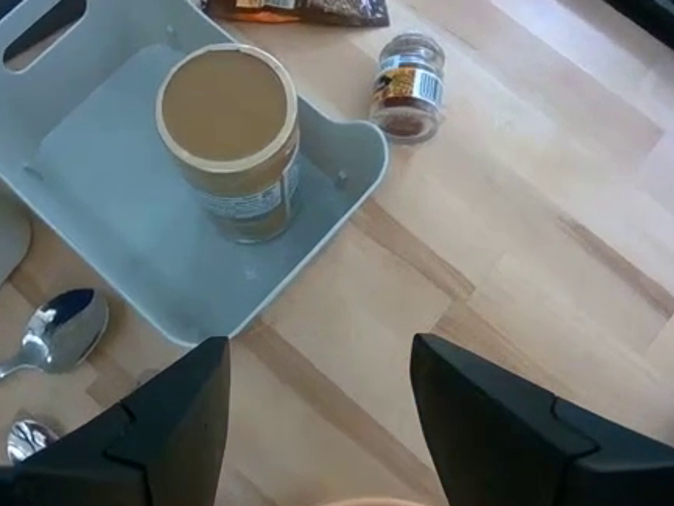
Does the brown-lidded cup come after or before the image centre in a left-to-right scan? before
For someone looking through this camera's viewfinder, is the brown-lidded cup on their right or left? left
